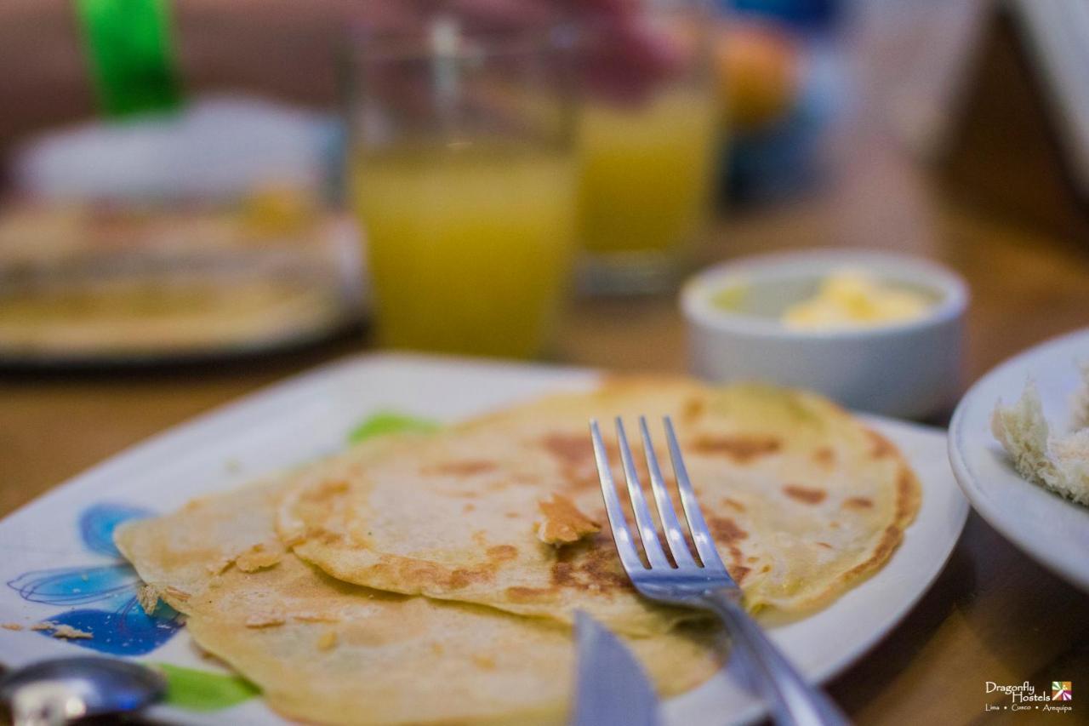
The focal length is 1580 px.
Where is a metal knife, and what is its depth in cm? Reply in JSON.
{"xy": [609, 680], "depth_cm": 32.5}
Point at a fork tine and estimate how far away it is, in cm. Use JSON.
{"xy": [614, 505], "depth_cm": 38.0}
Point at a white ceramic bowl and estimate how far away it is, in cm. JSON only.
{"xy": [831, 356], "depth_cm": 47.4}
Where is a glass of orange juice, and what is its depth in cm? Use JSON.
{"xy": [463, 185], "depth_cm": 55.7}
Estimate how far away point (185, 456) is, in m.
0.459
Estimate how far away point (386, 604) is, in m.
0.365
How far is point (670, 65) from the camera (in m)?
0.653
